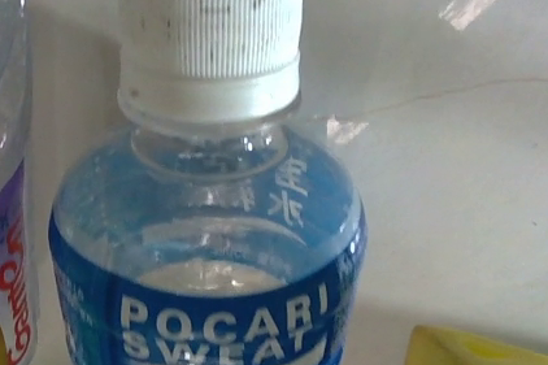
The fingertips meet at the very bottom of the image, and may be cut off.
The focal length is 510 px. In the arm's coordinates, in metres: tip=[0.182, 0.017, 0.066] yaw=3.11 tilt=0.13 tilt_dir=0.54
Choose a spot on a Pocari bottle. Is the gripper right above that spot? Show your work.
Pocari bottle: at (208, 308)
Spot straight below the gripper: (207, 348)
Error right in the image ≈ 0.001 m
Error up in the image ≈ 0.019 m
Image right, in the arm's axes = (cos(yaw), sin(yaw)) = (cos(3.11), sin(3.11)) = (-1.000, 0.032)
Image up, in the arm's axes = (-sin(yaw), cos(yaw)) = (-0.032, -1.000)
Move = error right × image right + error up × image up = 0.001 × (-1.000, 0.032) + 0.019 × (-0.032, -1.000) = (-0.002, -0.019) m
New position = tip + move = (0.182, 0.017) + (-0.002, -0.019) = (0.180, -0.002) m
Distance to move = √((-0.002)² + (-0.019)²) = 0.019 m
Lined up (within 0.02 m)? 0.019 < 0.02, so yes
